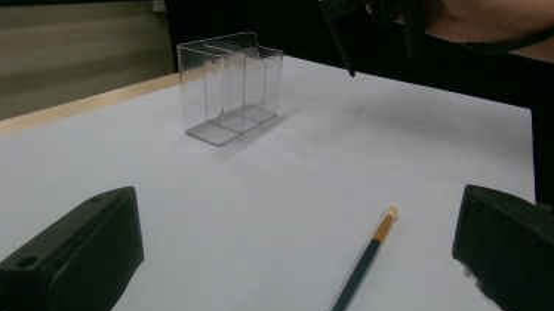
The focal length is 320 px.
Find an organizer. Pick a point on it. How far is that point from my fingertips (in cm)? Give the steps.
Where the fingertips would meet: at (292, 197), depth ≈ 11.4 cm
Organizer: at (231, 68), depth ≈ 33.4 cm
Forward = object depth − fingertip depth = 33.4 − 11.4 = 22.0 cm
Right of the fingertips ≈ -4.4 cm
Down from the fingertips ≈ -11.9 cm
Distance = √(forward² + right² + down²) = √(22.0² + (-4.4)² + (-11.9)²) = 25.4 cm
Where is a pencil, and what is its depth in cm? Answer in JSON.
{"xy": [366, 259], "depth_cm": 23.2}
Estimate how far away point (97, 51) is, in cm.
150.7
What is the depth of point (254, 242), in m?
0.247
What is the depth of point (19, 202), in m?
0.265
